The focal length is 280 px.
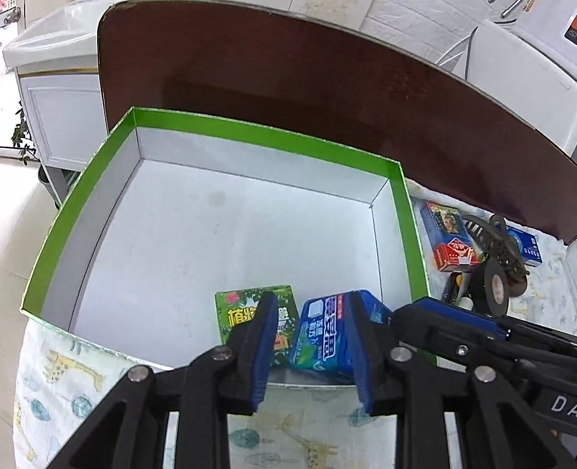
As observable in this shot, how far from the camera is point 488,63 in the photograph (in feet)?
1.376

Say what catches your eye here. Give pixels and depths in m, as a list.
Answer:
- green box (408, 223): 0.221 m
- green packet (241, 311): 0.191 m

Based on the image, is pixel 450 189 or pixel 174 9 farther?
pixel 450 189

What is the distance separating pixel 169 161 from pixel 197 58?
0.361 feet

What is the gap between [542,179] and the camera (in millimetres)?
267

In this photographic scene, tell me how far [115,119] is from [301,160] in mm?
225

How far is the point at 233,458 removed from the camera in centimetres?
14.6

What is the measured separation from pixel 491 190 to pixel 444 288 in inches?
6.31

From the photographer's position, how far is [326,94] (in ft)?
0.771

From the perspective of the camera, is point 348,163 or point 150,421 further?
point 348,163

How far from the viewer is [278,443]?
0.159 metres

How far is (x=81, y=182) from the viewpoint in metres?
0.168

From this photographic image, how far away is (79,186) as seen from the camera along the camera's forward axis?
0.167m

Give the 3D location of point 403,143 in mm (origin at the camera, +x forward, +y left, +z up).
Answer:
(269, -120, 96)

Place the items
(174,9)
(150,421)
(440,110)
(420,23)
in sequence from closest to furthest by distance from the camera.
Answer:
1. (150,421)
2. (174,9)
3. (440,110)
4. (420,23)

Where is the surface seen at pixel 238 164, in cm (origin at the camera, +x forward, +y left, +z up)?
(27.2, 5.1, 7.0)

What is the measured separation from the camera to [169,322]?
0.632 feet

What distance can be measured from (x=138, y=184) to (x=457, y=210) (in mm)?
376
